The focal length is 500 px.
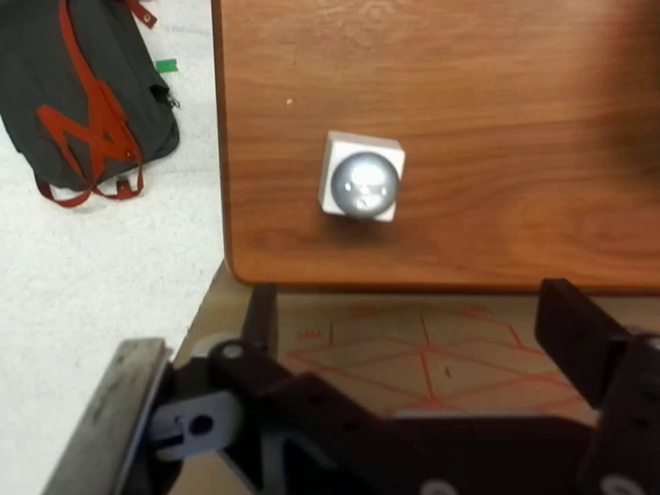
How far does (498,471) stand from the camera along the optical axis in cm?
8.4

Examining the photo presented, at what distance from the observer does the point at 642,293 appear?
0.278m

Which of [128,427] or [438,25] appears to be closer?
[128,427]

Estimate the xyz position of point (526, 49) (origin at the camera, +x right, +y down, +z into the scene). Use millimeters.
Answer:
(96, -97, 248)

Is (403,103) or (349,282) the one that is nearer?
(403,103)

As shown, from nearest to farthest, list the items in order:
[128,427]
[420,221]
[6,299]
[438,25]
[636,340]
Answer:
1. [128,427]
2. [636,340]
3. [438,25]
4. [420,221]
5. [6,299]

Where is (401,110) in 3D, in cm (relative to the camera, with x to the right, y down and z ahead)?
(3.6, -7.0, 25.7)

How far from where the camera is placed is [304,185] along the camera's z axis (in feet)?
0.881

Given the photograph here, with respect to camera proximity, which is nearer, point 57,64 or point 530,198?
point 530,198

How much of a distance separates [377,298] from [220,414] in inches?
7.03

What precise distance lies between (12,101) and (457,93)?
0.931 m

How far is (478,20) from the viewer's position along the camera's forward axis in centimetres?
24.6

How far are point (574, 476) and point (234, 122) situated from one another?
224 millimetres

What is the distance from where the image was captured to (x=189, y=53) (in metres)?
0.962

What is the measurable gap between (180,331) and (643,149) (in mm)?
1004

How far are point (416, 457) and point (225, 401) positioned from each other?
0.049 metres

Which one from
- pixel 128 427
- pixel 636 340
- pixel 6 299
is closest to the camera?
pixel 128 427

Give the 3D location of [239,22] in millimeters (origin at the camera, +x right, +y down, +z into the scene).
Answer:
(-45, -111, 248)

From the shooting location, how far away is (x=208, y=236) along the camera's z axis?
1.046m

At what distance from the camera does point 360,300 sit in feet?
0.918

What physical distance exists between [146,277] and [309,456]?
3.475 feet

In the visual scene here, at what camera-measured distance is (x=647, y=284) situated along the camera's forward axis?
27.4 cm

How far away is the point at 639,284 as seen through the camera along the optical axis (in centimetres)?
27.4
